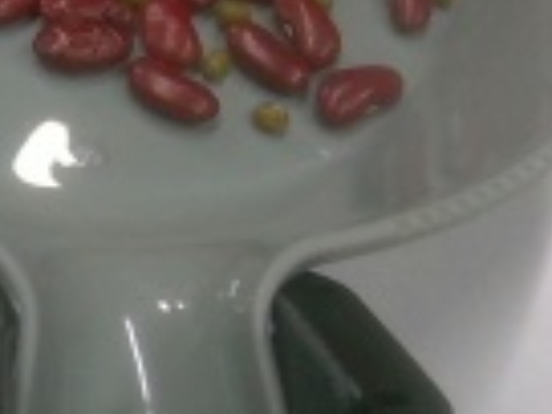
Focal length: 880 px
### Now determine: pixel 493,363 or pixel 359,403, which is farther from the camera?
pixel 493,363

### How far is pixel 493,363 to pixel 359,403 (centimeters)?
approximately 9.4 cm

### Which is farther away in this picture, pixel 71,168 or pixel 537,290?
pixel 537,290

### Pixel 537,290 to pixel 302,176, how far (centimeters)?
approximately 5.0 cm

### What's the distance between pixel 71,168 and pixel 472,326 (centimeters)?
approximately 7.7 cm

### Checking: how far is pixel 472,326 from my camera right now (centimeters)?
approximately 16.9 cm

